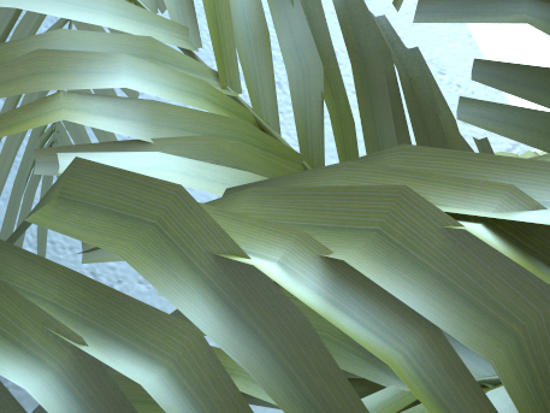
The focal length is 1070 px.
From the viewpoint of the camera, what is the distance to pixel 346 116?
352mm

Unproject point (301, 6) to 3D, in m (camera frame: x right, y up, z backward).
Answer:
(0.01, 0.07, -0.35)

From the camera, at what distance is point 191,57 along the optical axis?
13.5 inches

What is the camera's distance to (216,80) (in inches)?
13.5

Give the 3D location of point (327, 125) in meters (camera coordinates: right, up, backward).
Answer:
(0.06, 0.08, -1.12)

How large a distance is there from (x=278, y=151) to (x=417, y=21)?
0.06 metres

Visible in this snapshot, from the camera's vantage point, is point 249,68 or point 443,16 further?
point 249,68

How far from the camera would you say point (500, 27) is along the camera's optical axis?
1287 millimetres

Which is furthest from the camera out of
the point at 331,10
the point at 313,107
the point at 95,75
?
the point at 331,10

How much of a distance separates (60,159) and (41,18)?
0.38 m

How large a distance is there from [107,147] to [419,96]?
0.38ft

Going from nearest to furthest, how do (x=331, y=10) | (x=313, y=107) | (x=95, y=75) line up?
(x=95, y=75)
(x=313, y=107)
(x=331, y=10)

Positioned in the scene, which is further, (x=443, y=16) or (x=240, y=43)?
(x=240, y=43)

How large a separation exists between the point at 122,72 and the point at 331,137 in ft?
2.62

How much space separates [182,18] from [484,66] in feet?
0.32

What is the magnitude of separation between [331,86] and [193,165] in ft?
0.21

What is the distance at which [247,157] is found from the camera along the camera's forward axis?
12.9 inches

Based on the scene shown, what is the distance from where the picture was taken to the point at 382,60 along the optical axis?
36 cm

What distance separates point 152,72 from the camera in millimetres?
322

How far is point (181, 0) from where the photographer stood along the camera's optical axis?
0.34 meters

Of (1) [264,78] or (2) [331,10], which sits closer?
(1) [264,78]

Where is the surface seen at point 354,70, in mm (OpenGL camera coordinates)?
(26, 45, -354)

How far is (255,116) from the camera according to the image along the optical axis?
1.13 feet
